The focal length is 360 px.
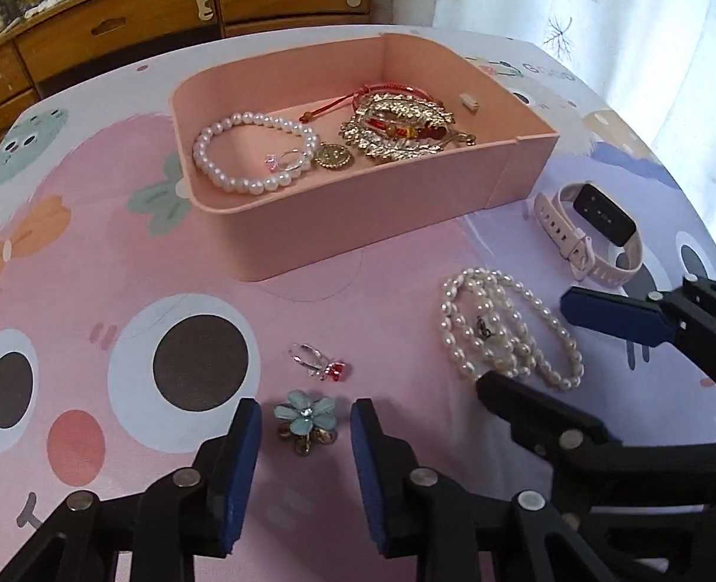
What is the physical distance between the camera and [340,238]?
154mm

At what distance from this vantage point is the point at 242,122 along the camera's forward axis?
21.0 centimetres

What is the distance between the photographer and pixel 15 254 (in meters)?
0.152

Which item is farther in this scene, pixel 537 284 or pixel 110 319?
pixel 537 284

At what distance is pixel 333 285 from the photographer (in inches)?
6.18

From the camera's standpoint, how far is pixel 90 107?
234 mm

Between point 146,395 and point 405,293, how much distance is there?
0.118m

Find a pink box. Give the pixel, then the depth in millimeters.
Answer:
[364,133], 195 millimeters

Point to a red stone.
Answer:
(337,370)

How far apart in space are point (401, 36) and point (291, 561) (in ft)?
0.962

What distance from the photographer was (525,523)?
0.196 feet

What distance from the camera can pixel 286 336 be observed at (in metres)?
0.143

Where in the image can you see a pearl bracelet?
(252, 151)

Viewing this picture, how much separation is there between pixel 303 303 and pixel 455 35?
1.285 ft

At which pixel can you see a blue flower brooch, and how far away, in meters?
(305,421), 0.121 meters

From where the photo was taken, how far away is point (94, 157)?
19.6 centimetres

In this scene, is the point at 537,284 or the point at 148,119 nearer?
the point at 537,284

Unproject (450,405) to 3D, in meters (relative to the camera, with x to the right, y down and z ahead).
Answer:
(0.037, 0.044, 0.135)

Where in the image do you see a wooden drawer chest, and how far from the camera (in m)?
(175, 15), 0.540 m

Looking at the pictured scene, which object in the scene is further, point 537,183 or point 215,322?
point 537,183

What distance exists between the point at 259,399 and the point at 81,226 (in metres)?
0.150

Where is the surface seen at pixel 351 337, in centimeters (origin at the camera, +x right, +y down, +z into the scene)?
(-0.3, 1.9, 14.5)
